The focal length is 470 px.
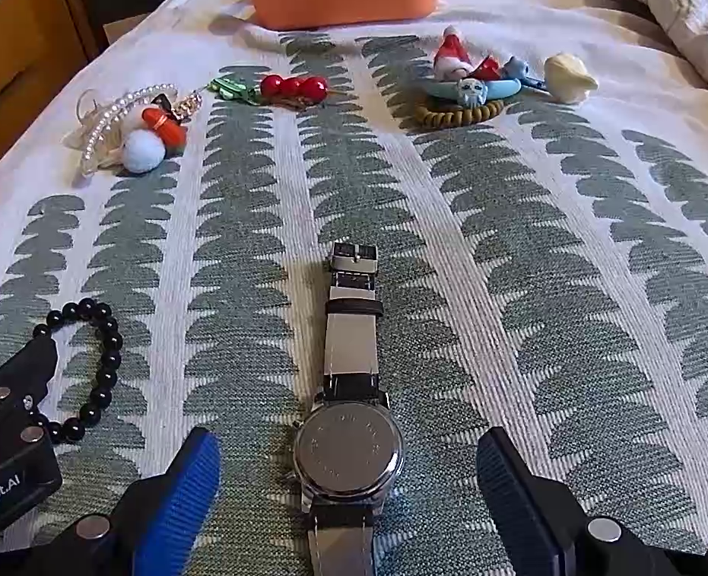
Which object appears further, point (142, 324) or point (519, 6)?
point (519, 6)

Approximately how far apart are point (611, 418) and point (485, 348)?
0.173 feet

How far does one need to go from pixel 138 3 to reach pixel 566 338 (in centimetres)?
165.4

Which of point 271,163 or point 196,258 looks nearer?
point 196,258

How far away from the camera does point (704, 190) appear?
212mm

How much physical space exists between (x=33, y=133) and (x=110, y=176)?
7.32 inches

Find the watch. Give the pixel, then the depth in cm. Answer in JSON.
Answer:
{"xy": [348, 429], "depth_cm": 15.3}

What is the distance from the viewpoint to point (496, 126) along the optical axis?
250 millimetres

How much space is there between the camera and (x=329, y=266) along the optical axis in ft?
0.687

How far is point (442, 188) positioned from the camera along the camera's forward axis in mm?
224

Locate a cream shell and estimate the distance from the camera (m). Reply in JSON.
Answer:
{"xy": [571, 77], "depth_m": 0.257}

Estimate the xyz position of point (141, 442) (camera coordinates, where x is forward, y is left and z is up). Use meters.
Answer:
(0.160, 0.081, -0.058)

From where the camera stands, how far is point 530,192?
20.6cm

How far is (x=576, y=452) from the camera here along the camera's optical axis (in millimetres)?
137

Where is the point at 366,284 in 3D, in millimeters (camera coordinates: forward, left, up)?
(193, -5, 2)

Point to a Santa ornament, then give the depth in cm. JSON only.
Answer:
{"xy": [465, 71], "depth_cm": 25.9}

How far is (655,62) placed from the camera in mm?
334

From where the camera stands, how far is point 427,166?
0.788ft

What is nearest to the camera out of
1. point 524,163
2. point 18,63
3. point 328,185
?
point 524,163

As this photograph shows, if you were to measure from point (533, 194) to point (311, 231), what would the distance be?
0.349 feet
